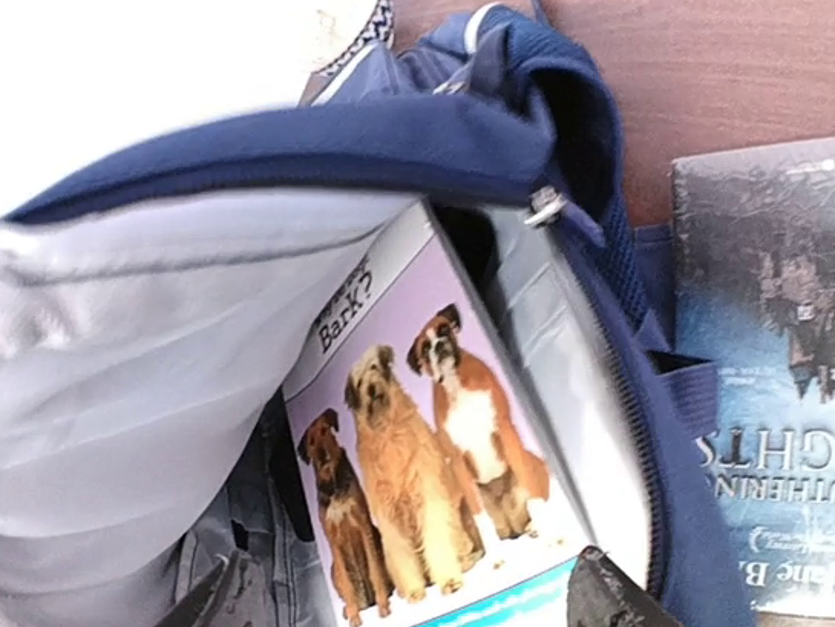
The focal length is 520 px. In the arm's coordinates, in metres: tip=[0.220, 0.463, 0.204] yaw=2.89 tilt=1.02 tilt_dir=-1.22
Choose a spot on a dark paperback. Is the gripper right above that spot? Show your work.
Dark paperback: at (795, 396)
Where the gripper would land: (661, 511)
Error right in the image ≈ 0.069 m
Error up in the image ≈ 0.041 m
Image right, in the arm's axes = (cos(yaw), sin(yaw)) = (cos(2.89), sin(2.89)) = (-0.969, 0.249)
Image up, in the arm's axes = (-sin(yaw), cos(yaw)) = (-0.249, -0.969)
Move = error right * image right + error up * image up = 0.069 * (-0.969, 0.249) + 0.041 * (-0.249, -0.969) = (-0.077, -0.023) m
Goal = tip + move = (0.220, 0.463) + (-0.077, -0.023) = (0.143, 0.440) m
Distance to move = sqrt((-0.077)^2 + (-0.023)^2) = 0.080 m
Lined up (within 0.02 m)? 0.080 >= 0.02, so no
